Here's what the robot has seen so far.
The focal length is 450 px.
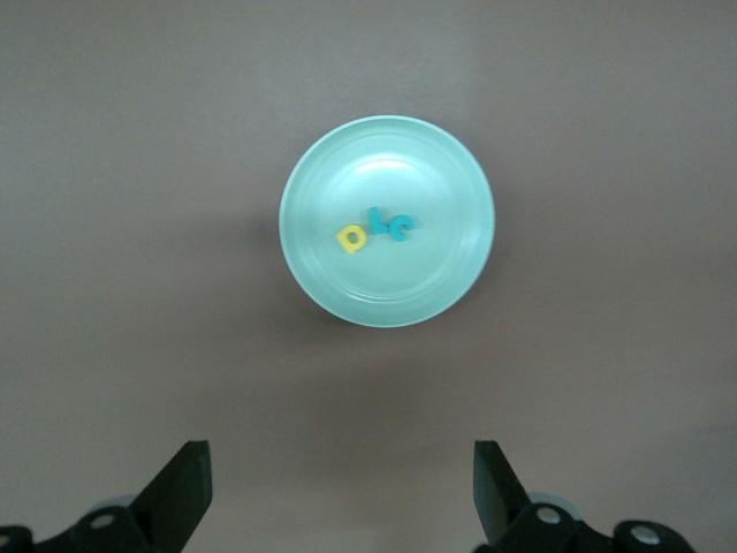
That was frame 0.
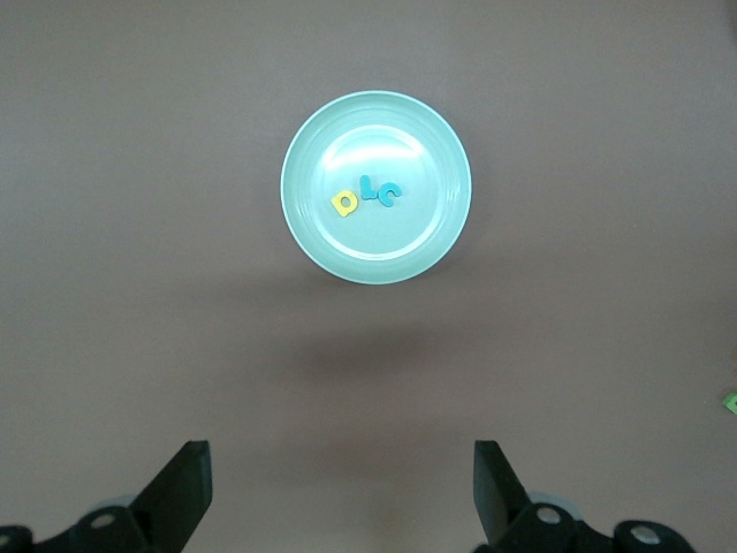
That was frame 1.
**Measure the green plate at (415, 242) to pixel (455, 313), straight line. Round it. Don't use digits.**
Ten centimetres.

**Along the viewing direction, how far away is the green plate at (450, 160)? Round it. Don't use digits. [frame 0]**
Forty-one centimetres.

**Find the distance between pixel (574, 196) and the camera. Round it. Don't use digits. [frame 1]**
Forty-nine centimetres.

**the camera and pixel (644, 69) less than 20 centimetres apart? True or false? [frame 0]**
False.

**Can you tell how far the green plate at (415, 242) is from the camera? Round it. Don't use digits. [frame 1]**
Forty-nine centimetres.

